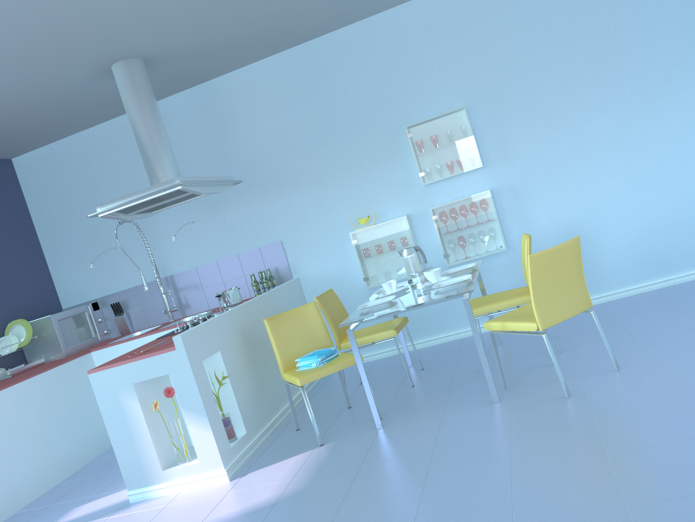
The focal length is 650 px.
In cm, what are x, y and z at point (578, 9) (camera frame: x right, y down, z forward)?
(160, -173, 451)

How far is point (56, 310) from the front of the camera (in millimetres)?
5719

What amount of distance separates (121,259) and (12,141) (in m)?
1.24

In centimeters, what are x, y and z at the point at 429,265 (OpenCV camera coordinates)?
(62, 4, 498)

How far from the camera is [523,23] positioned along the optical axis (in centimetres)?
461

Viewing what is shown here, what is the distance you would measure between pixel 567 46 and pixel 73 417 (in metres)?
4.38

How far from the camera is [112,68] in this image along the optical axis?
421 cm

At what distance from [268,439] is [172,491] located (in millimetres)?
653

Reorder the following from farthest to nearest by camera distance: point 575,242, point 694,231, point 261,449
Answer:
point 694,231 > point 261,449 > point 575,242

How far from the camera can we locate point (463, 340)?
16.1ft

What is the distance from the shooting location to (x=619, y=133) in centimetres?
455

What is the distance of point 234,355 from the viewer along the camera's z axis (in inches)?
151

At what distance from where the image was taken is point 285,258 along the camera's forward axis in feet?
17.2

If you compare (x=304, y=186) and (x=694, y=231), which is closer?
(x=694, y=231)

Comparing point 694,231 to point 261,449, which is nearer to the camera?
point 261,449

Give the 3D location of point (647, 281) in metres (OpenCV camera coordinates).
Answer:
(2.13, 0.14, 4.62)

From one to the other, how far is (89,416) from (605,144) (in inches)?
166

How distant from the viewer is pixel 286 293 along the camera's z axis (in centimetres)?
488

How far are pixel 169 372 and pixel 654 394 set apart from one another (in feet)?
7.61

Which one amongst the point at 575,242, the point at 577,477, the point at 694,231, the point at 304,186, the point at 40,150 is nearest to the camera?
the point at 577,477

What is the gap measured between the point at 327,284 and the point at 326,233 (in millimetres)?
405

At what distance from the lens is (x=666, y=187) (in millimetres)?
4521

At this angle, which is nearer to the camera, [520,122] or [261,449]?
[261,449]
